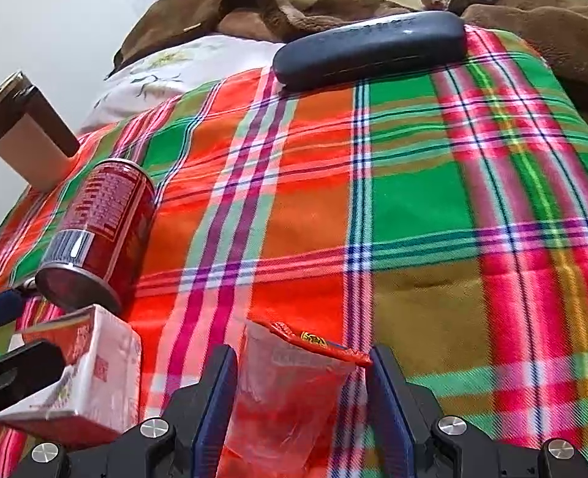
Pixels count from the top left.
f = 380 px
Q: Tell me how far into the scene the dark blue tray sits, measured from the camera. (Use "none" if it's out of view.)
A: none
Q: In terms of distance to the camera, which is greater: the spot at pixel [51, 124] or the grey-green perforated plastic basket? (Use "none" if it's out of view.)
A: none
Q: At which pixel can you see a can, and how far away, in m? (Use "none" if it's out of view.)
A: [98, 236], 0.17 metres
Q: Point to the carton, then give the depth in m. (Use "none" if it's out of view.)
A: [86, 377], 0.12 metres
